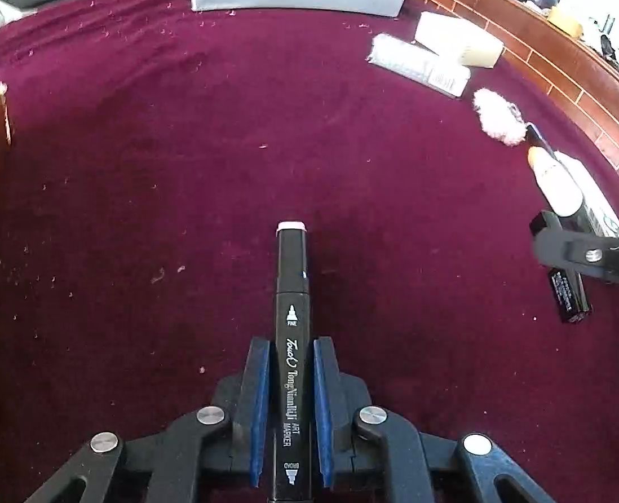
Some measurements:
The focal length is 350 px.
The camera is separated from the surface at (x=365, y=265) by 159 millimetres.
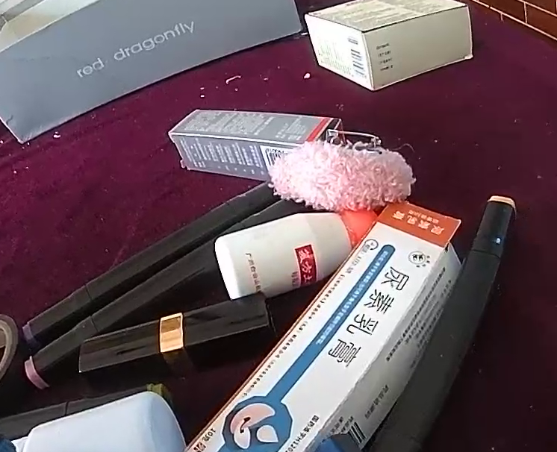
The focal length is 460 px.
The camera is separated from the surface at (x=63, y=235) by 249 millimetres.
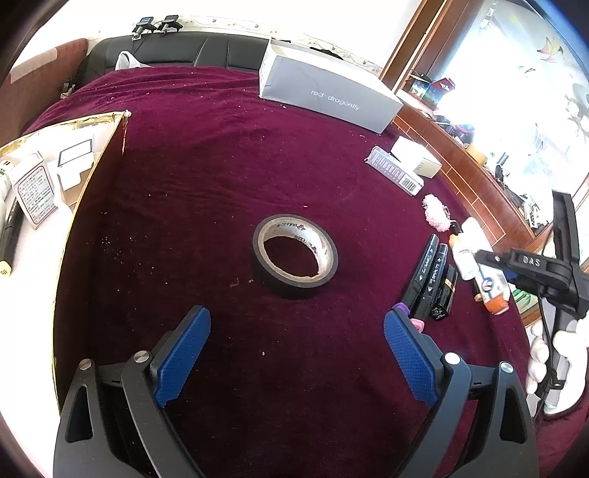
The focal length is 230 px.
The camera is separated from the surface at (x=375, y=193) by 263 millimetres.
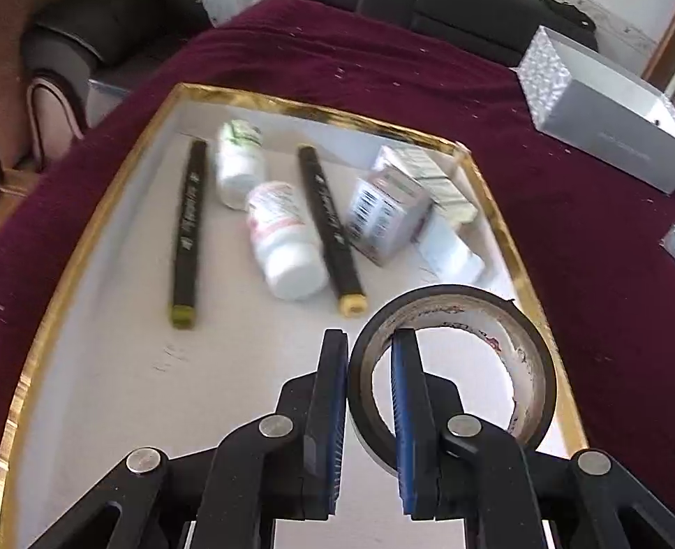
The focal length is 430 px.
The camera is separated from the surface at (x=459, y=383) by 219 millimetres.
